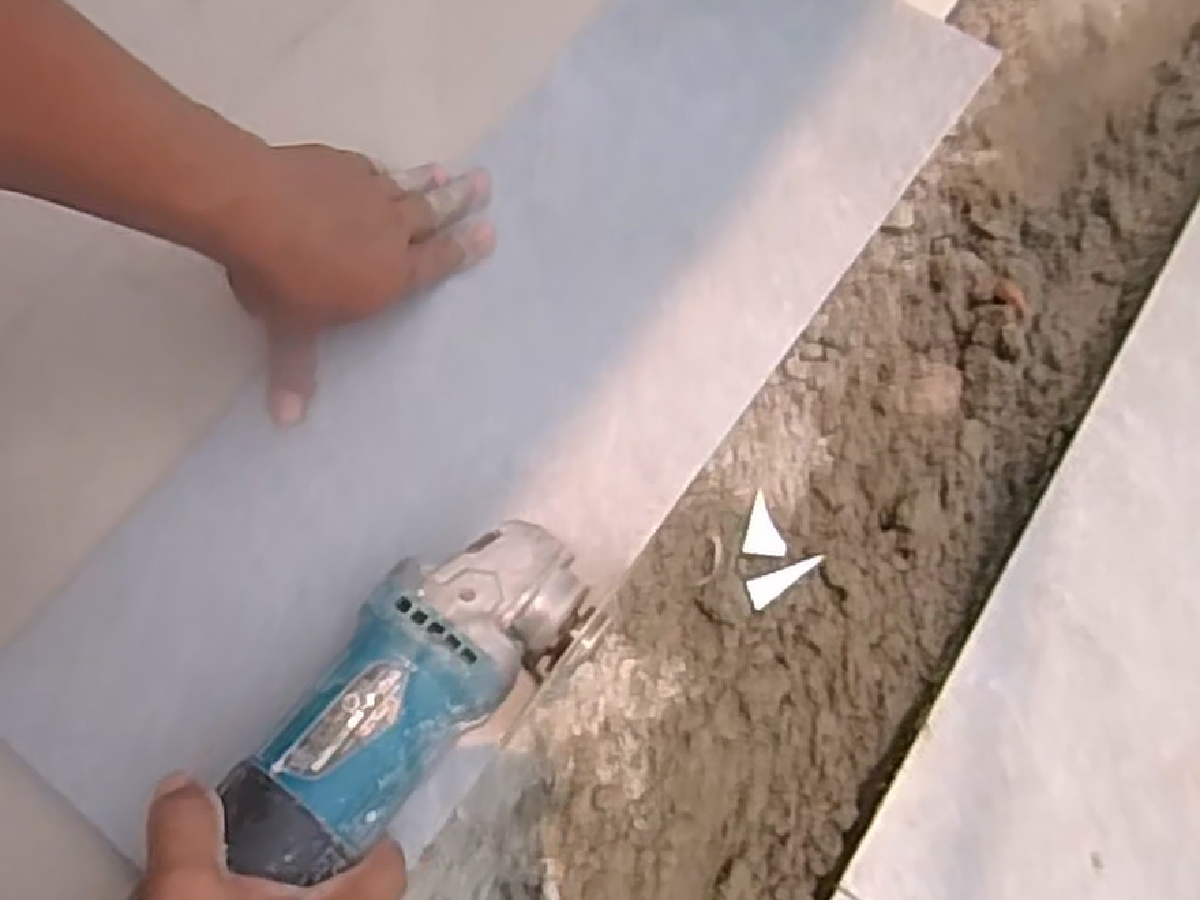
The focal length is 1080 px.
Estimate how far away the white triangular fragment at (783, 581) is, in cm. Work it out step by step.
Endpoints: (745, 588), (823, 559)
True size ≈ 4.8 cm
Size in pixels = √((823 - 745)² + (588 - 559)²) = 83 px
Distance = focal length × true size / size in pixels = 1080 × 4.8 / 83 = 62.5 cm
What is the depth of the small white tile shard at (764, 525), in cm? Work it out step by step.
Endpoints: (760, 490), (760, 556)
True size ≈ 4.0 cm
Size in pixels = 556 - 490 = 66 px
Distance = focal length × true size / size in pixels = 1080 × 4.0 / 66 = 65.5 cm
